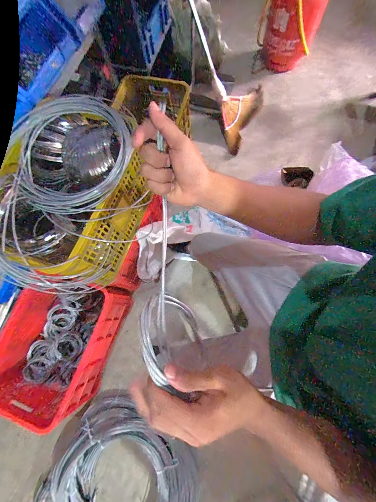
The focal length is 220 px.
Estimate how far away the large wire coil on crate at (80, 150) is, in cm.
62.5
